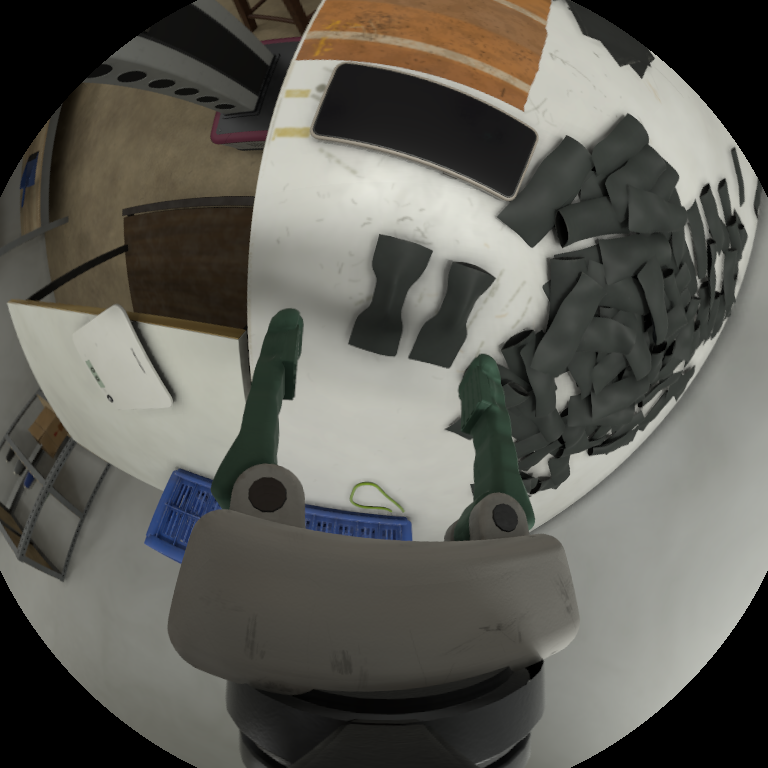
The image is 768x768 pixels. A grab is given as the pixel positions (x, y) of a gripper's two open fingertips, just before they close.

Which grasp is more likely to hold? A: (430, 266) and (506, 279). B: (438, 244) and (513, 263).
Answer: A

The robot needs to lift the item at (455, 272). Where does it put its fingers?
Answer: [[430, 294], [478, 313]]

